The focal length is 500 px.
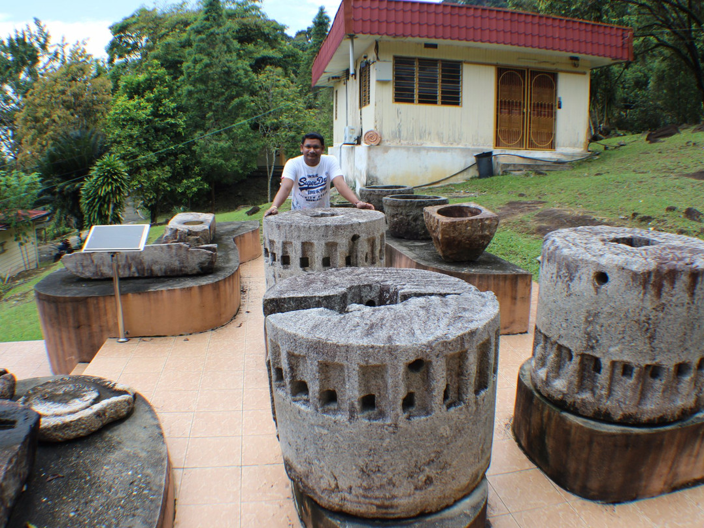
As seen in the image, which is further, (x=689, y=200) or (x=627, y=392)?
(x=689, y=200)

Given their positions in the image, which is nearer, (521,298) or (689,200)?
(521,298)

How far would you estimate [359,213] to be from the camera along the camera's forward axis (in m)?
4.24

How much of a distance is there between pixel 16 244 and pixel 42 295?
1612 cm

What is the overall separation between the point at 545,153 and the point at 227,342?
34.3 feet

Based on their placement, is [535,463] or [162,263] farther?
[162,263]

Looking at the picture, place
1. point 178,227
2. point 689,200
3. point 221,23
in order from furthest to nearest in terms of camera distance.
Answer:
point 221,23 → point 689,200 → point 178,227

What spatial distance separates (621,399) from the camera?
2.60 m

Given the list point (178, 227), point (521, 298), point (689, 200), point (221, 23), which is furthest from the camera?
point (221, 23)

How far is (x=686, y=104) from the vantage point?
740 inches

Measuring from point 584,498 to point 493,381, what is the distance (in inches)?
42.1

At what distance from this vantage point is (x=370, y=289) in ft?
8.58

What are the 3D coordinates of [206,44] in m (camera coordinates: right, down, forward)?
(-5.92, -8.91, 20.11)

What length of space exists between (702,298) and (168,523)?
2.86 meters

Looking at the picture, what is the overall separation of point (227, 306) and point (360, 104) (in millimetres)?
8715

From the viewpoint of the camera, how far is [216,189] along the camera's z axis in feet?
81.1

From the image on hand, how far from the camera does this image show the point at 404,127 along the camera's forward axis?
11.7m

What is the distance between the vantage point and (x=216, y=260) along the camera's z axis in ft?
17.8

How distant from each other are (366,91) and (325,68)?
91.3 inches

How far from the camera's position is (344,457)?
2.08 m

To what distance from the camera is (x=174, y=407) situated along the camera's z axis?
361 centimetres

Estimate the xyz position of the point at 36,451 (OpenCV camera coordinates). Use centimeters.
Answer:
(-160, 95, 251)

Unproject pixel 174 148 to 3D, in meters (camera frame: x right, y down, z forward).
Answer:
(-7.08, -4.59, 19.71)
